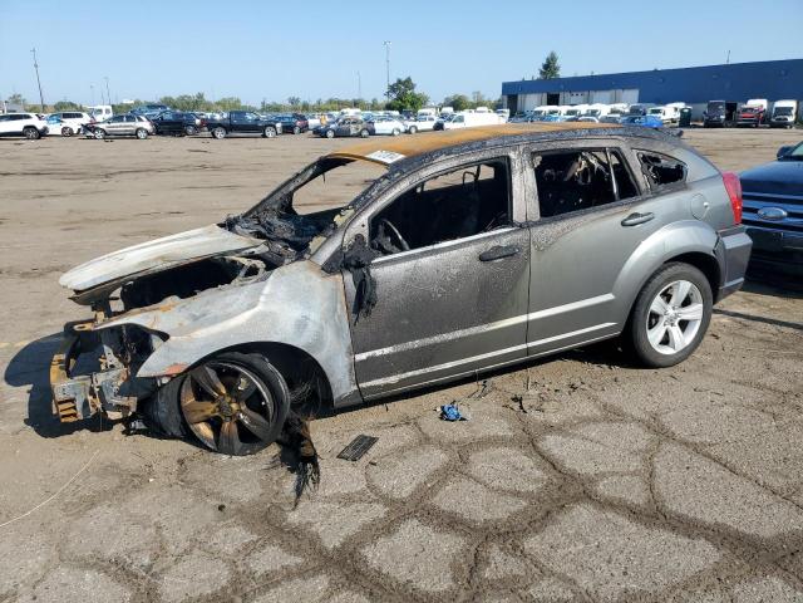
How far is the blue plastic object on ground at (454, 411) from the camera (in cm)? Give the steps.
Endpoints: (440, 417), (466, 417)
Physical size ~ 16.7 cm
Size in the image = 466 - 440 = 26 px
Focal length ~ 640 px
Depth = focal length * physical size / size in the image = 640 * 16.7 / 26 = 411.1 cm
